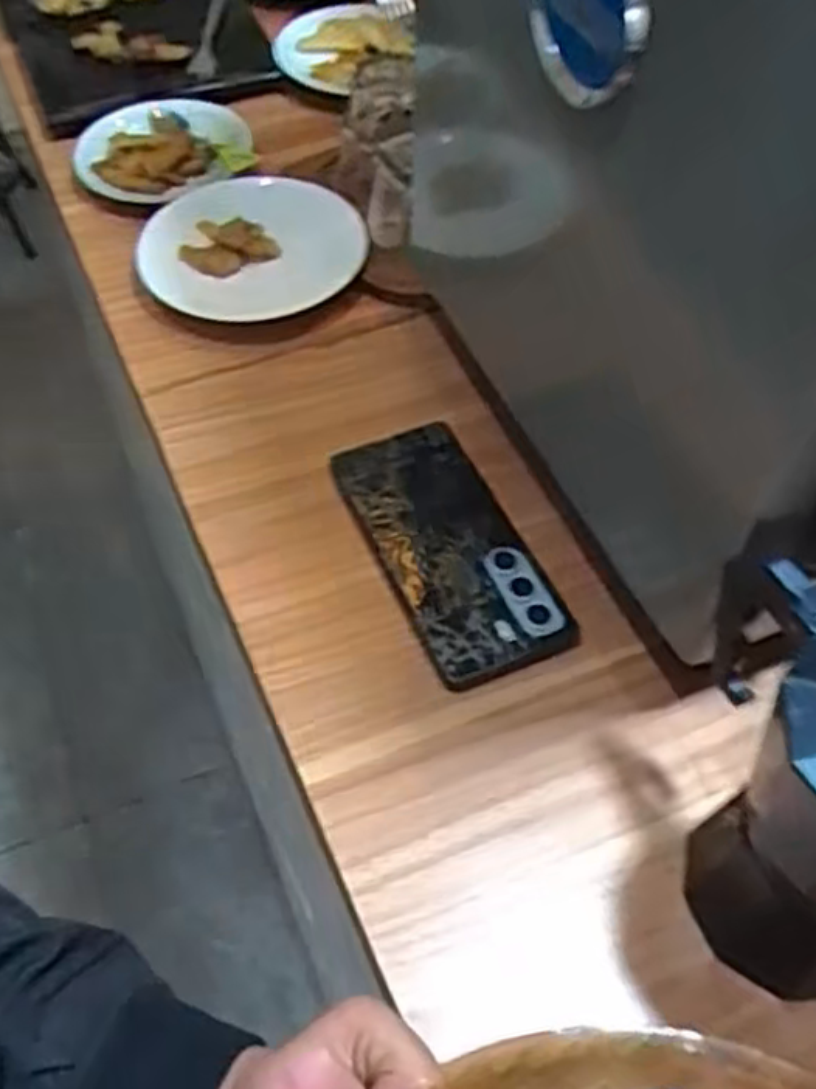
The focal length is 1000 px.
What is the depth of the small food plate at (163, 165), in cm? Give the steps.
Opposite edges: (77, 181), (241, 117)
Real size across the line of sight: about 13.6 cm
Apparent size = sqrt((241 - 77)^2 + (181 - 117)^2) = 176 px
Distance = focal length * real size / apparent size = 1000 * 13.6 / 176 = 77.3 cm
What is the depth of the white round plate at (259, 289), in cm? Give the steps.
Opposite edges: (134, 249), (370, 249)
Real size across the line of sight: about 16.6 cm
Apparent size = 370 - 134 = 236 px
Distance = focal length * real size / apparent size = 1000 * 16.6 / 236 = 70.3 cm
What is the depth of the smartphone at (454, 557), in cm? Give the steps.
Opposite edges: (389, 436), (519, 670)
Real size across the line of sight: about 14.7 cm
Apparent size = sqrt((519 - 389)^2 + (670 - 436)^2) = 268 px
Distance = focal length * real size / apparent size = 1000 * 14.7 / 268 = 54.9 cm
